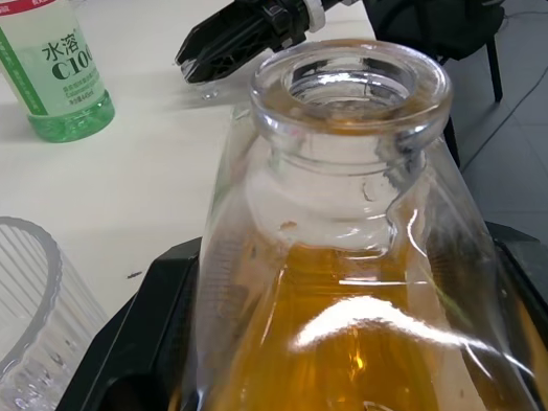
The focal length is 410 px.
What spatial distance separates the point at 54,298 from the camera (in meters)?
0.093

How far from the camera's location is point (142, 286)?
7.4cm

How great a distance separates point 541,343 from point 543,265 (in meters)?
0.014

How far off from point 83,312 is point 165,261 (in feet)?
0.141

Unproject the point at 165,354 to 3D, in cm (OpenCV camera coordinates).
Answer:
(-1.6, 2.2, 6.3)

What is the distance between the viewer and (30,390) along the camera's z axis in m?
0.092

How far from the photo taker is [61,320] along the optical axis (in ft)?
0.312

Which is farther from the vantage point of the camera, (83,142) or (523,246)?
(83,142)

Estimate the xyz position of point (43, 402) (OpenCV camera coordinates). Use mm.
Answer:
(-52, 45, 96)

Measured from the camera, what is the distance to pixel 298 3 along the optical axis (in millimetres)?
302

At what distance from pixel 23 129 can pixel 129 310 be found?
0.341 meters

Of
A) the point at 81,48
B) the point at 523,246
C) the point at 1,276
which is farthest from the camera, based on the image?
the point at 81,48

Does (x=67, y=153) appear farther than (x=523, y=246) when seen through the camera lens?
Yes

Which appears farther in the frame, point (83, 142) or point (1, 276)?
point (83, 142)

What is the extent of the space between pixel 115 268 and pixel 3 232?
104mm

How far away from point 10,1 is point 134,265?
0.619 feet

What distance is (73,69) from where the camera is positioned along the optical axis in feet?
0.992

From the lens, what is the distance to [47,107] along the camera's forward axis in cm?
30.7

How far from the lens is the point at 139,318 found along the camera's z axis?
0.067 meters

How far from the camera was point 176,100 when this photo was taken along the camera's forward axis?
1.173 ft

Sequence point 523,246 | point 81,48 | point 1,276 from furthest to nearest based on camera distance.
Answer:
point 81,48, point 1,276, point 523,246

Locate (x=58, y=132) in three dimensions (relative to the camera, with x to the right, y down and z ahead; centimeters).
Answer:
(-16.5, -5.6, 31.9)

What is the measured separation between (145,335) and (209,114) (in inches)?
11.29
